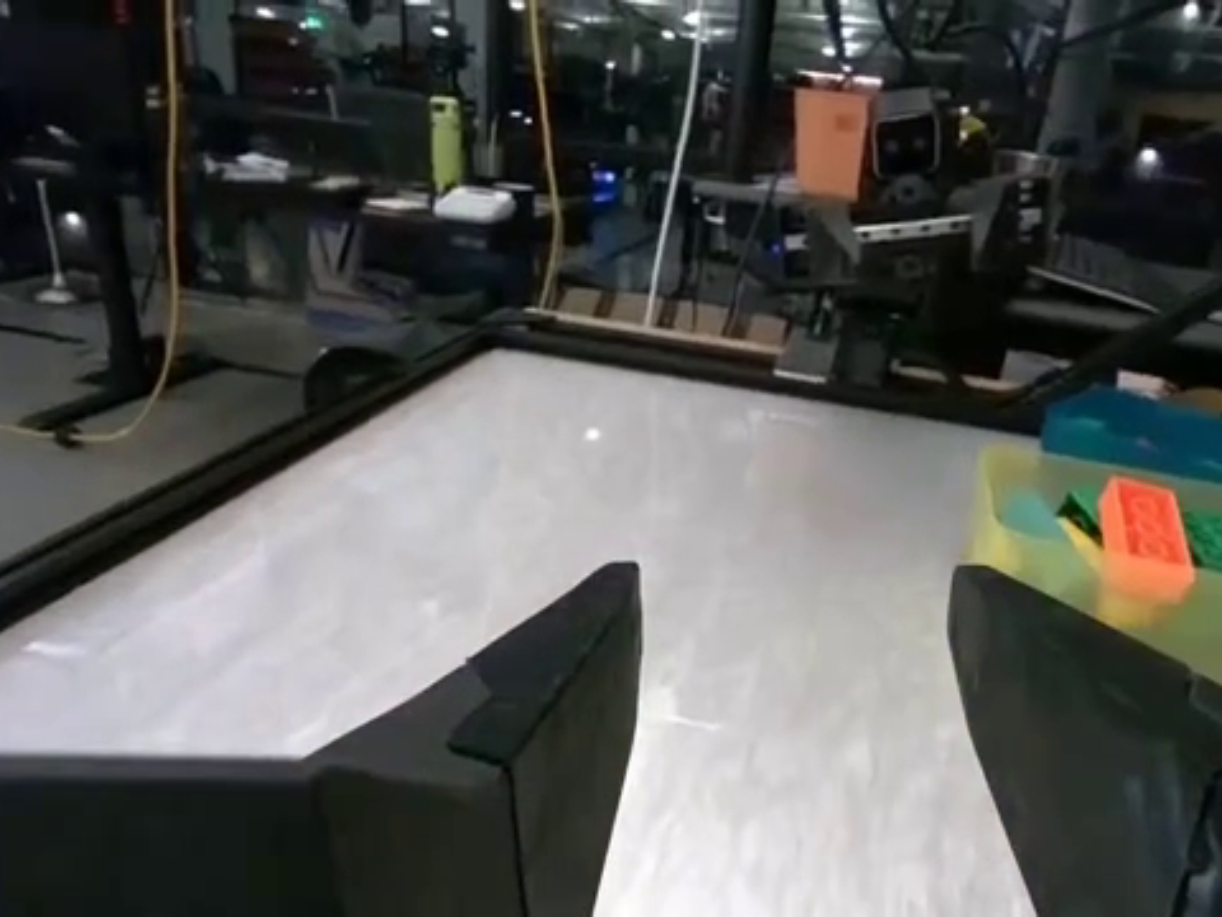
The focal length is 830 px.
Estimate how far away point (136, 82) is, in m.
2.173
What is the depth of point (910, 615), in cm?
43.3
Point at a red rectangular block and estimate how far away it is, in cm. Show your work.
Location: (1144, 536)
Edges: (1102, 544), (1186, 535)
Size in the image = √((1186 − 1102)² + (544 − 535)²) = 84 px
True size ≈ 4.2 cm
Depth = focal length × true size / size in the image = 830 × 4.2 / 84 = 41.5 cm
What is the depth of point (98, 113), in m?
2.220
